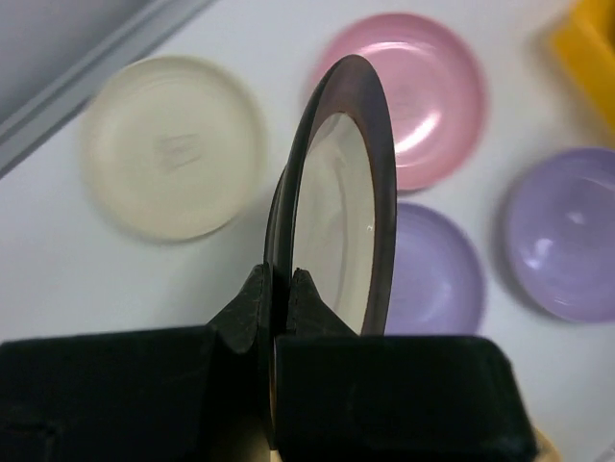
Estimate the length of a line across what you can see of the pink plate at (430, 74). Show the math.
Actual span ≈ 19.9 cm
Opposite edges: (354, 24), (467, 158)
Span in the image = √((467 - 354)² + (158 - 24)²) = 175 px
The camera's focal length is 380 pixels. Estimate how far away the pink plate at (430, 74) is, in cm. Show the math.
Distance from the camera = focal length × actual span / span in the image = 380 × 19.9 / 175 = 43.2 cm
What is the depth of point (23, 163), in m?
0.413
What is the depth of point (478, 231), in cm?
43.5
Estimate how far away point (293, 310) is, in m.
0.097
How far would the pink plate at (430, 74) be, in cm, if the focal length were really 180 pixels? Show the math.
Distance from the camera = focal length × actual span / span in the image = 180 × 19.9 / 175 = 20.5 cm
